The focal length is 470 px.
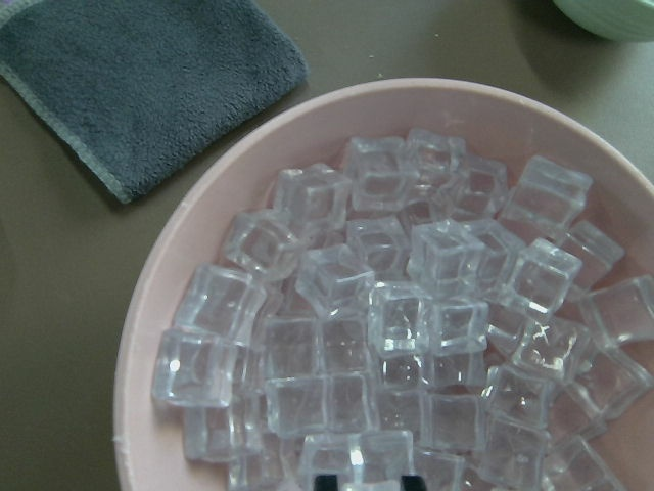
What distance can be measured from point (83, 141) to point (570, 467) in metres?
0.257

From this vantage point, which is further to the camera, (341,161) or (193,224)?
(341,161)

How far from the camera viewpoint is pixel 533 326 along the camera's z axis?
188 mm

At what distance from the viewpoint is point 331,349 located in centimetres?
18.2

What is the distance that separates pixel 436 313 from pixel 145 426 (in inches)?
4.27

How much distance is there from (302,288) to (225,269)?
1.28 inches

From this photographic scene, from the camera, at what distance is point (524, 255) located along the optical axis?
0.600ft

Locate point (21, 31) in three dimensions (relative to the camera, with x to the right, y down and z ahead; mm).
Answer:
(-154, -107, 235)

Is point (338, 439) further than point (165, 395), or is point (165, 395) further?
point (338, 439)

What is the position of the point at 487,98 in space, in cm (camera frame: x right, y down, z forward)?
(5.7, -5.2, 16.8)

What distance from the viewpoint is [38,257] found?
0.742 feet

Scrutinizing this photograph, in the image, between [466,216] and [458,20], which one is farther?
[458,20]

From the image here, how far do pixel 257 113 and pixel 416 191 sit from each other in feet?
0.351

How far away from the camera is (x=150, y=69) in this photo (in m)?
0.243

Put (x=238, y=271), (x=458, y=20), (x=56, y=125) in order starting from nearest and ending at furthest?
(x=238, y=271)
(x=56, y=125)
(x=458, y=20)

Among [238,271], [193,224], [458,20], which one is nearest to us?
[193,224]

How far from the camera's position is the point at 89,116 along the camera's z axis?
234 mm

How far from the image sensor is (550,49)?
292mm

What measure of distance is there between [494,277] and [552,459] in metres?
0.075

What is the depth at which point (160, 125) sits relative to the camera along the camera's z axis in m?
0.236

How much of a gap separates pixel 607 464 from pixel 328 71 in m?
0.231

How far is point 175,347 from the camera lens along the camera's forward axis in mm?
154

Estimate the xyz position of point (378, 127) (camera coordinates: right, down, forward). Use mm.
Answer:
(19, -44, 179)
